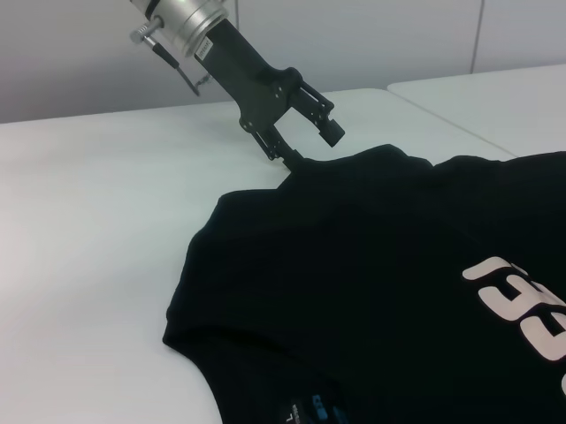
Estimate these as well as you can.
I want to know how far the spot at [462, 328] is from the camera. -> Roughly 0.348 metres
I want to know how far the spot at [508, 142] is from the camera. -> Roughly 0.624 metres
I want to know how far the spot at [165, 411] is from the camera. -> Roughly 0.293 metres
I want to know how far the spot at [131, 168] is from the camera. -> Roughly 0.579 metres
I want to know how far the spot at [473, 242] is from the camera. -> Roughly 0.432 metres
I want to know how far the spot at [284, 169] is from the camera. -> Roughly 0.573 metres
